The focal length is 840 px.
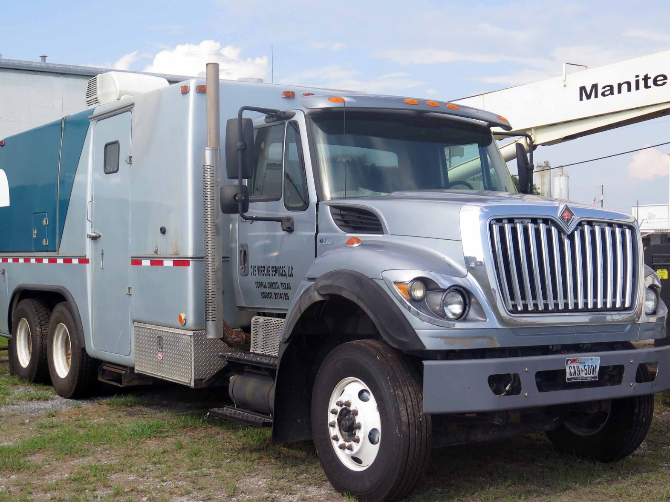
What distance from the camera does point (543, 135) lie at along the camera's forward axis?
11.1m

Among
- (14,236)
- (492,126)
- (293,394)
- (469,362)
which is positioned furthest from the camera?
(14,236)

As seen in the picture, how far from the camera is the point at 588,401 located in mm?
5317

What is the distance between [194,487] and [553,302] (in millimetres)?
2713

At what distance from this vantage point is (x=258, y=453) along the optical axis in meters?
6.68

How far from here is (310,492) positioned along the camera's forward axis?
18.4 feet

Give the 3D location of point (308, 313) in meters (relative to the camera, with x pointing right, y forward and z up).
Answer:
(-0.18, 5.71, -0.42)

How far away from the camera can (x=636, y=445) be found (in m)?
6.06

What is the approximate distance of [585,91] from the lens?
34.6ft

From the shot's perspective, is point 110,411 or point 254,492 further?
point 110,411

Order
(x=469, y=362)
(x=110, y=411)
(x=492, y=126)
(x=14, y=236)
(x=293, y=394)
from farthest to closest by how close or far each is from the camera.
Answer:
(x=14, y=236)
(x=110, y=411)
(x=492, y=126)
(x=293, y=394)
(x=469, y=362)

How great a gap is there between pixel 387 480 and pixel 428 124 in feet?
9.40

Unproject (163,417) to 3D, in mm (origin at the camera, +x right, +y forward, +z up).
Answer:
(-1650, 8128, -1611)

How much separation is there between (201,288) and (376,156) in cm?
190

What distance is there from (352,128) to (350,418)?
2.15 metres

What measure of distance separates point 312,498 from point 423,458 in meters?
0.92

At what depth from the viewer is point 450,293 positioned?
16.3 feet

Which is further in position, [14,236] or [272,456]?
[14,236]

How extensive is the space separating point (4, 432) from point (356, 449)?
3.88 meters

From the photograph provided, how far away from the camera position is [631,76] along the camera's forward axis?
10098mm

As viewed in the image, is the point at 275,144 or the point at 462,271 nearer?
the point at 462,271

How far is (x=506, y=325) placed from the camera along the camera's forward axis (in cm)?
502

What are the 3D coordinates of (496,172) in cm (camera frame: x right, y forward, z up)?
(133, 692, 64)
